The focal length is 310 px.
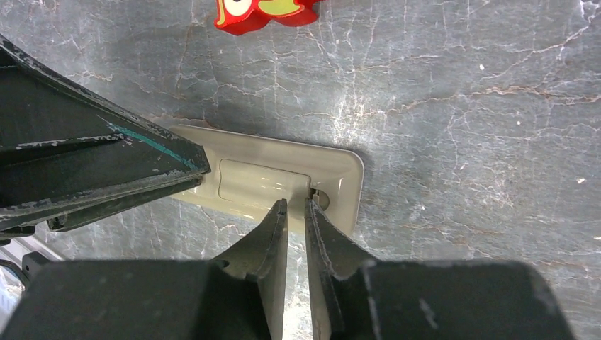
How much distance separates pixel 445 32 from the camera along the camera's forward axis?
0.14m

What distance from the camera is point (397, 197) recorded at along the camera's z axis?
16.0 cm

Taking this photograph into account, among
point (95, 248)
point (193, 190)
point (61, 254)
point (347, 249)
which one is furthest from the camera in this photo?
point (61, 254)

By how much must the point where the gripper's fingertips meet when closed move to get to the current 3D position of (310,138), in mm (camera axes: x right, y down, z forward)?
(8, -36, 25)

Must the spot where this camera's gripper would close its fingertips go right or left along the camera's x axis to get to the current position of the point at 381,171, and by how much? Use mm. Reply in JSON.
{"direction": "right", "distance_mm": 45}

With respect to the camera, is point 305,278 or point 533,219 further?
point 305,278

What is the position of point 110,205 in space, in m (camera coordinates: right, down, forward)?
(-0.100, 0.019, 0.162)

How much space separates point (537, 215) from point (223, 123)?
0.17 meters

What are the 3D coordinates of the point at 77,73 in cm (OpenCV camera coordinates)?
(-18.0, -7.9, 24.6)

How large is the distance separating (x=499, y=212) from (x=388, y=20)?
10.5cm

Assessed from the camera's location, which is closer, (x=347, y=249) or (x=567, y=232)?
(x=347, y=249)

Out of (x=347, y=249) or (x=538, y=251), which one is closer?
(x=347, y=249)

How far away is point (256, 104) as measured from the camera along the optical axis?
18.5 centimetres

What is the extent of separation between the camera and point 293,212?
16.0cm

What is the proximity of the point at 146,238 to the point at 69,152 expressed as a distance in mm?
145

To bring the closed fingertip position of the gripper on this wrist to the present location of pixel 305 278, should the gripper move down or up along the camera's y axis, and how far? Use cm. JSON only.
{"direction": "down", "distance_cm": 5.0}

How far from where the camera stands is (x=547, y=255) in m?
0.14

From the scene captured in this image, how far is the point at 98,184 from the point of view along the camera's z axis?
12.1 centimetres

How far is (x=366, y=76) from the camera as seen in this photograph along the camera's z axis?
156 millimetres

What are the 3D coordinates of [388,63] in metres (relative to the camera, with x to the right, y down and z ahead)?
(0.044, -0.053, 0.151)

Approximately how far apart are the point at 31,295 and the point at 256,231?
0.231 ft

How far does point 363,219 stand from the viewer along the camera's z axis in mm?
170

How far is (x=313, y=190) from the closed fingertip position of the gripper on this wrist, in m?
0.01

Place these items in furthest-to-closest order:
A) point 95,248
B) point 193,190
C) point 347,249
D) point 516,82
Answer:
point 95,248 > point 193,190 > point 516,82 > point 347,249

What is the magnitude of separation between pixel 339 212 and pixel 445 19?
10.2 cm

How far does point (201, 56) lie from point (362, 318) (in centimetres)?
19.4

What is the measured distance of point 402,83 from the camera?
15.0 centimetres
